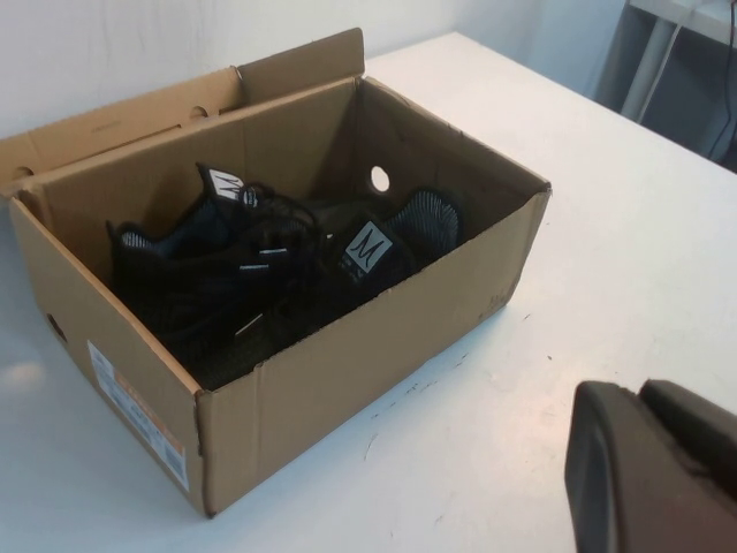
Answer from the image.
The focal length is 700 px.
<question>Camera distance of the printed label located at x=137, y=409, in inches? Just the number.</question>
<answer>17.2</answer>
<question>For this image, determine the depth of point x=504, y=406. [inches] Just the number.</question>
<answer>20.9</answer>
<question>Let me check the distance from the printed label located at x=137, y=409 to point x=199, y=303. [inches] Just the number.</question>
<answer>3.8</answer>
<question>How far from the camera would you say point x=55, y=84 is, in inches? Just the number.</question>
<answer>26.5</answer>
